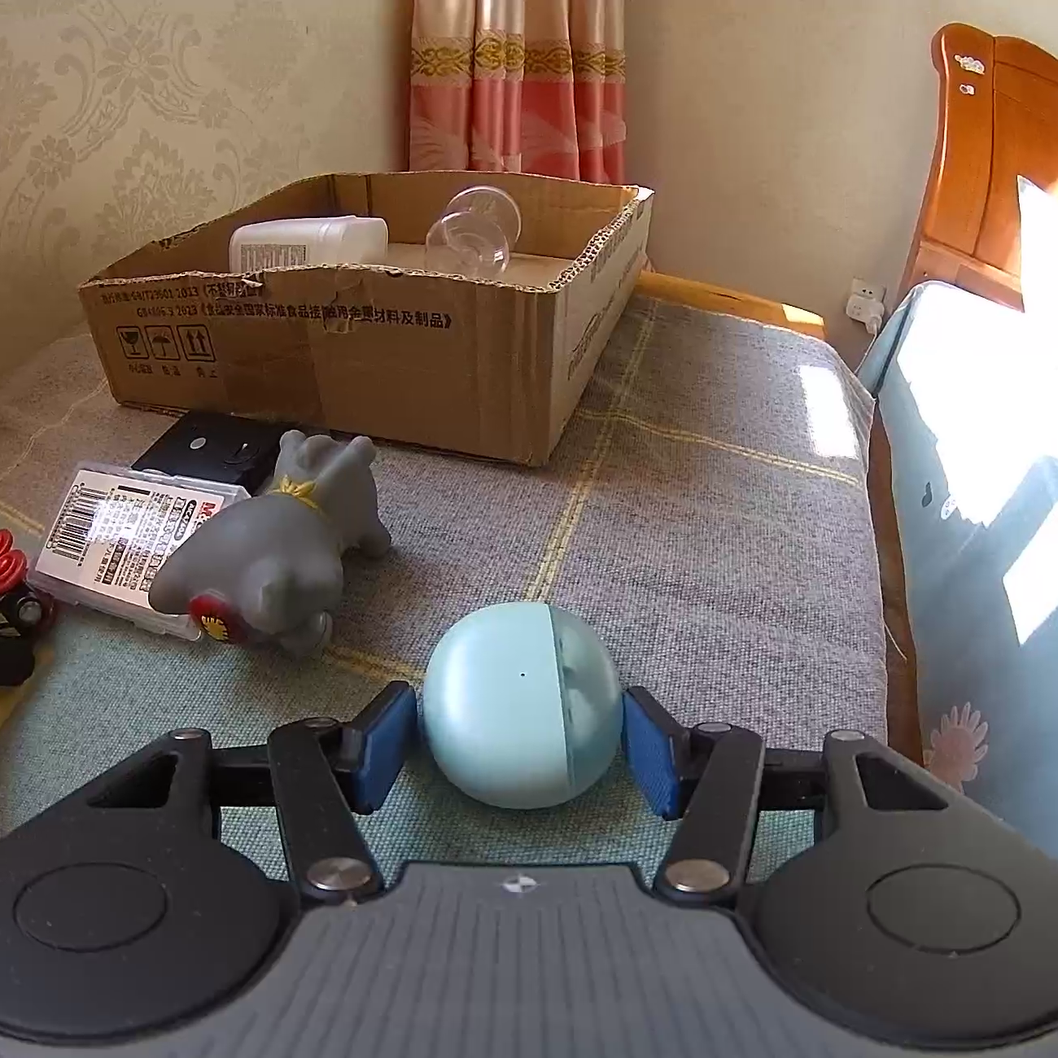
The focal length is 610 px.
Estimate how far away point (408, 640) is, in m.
0.182
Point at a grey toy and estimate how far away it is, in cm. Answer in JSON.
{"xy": [256, 574], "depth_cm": 14.4}
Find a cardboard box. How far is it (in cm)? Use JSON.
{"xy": [397, 351], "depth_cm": 21.2}
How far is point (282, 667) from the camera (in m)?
0.173
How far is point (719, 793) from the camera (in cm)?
7.6
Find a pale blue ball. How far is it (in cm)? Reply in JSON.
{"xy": [523, 688], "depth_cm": 12.9}
